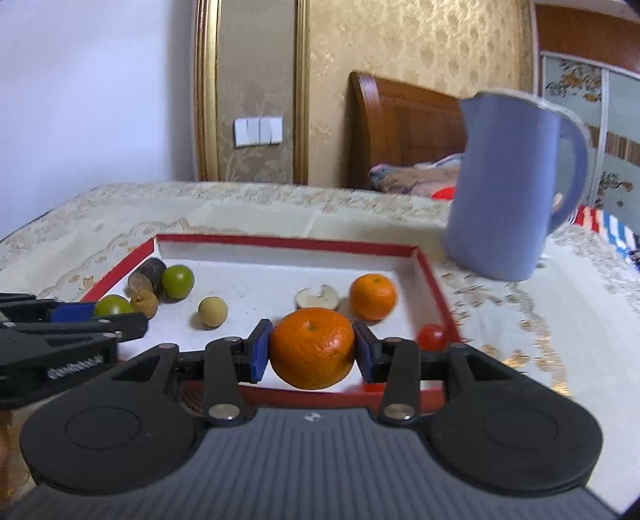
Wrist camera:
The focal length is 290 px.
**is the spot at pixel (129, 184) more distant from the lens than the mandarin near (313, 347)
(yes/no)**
Yes

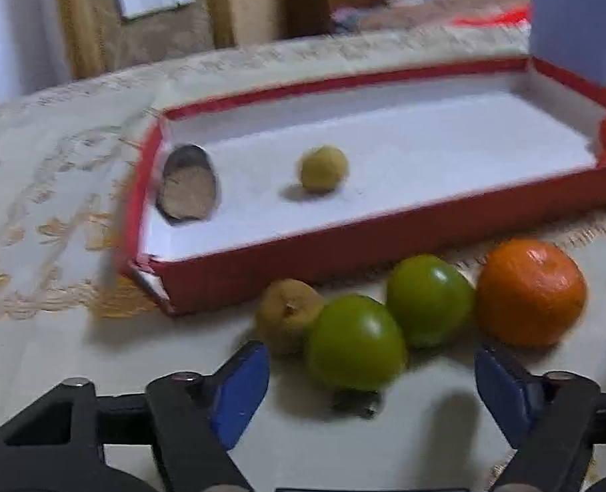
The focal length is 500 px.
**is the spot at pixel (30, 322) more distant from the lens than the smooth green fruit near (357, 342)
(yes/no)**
Yes

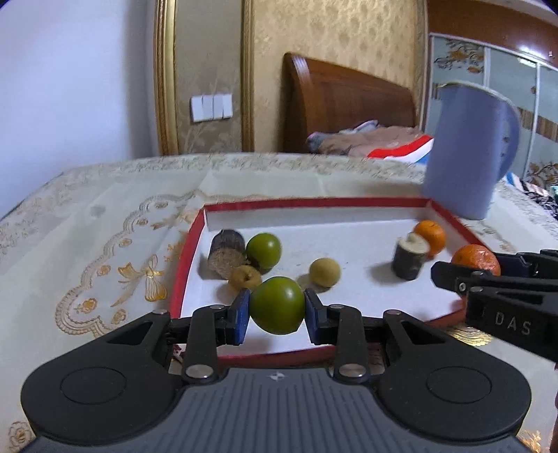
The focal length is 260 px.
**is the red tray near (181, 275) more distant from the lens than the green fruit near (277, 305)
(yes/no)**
Yes

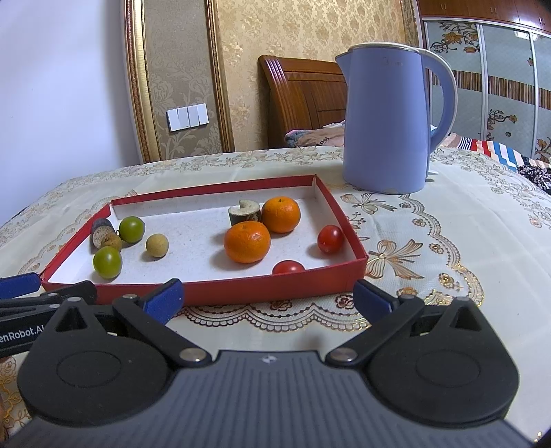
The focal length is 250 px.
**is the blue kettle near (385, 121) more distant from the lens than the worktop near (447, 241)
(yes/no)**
Yes

